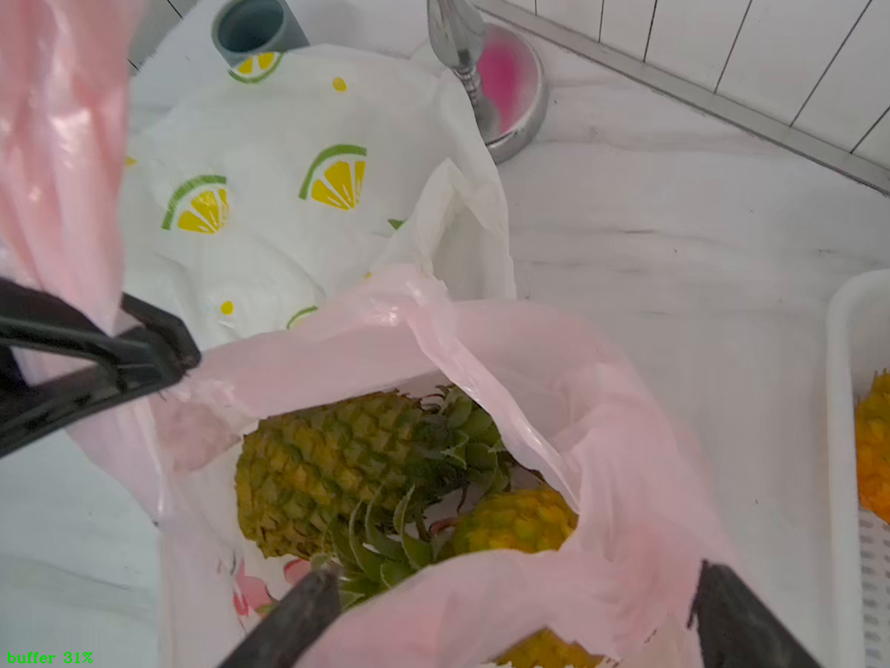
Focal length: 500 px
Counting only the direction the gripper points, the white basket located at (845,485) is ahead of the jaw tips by 0.156 m.
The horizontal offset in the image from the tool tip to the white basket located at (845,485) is 0.190 m right.
